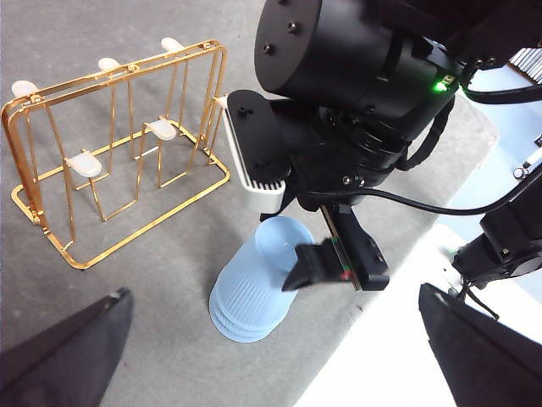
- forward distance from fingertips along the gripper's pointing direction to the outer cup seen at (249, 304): 20 cm
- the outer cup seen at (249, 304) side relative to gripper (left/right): left
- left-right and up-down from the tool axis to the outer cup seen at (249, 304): 3 cm left, 15 cm down
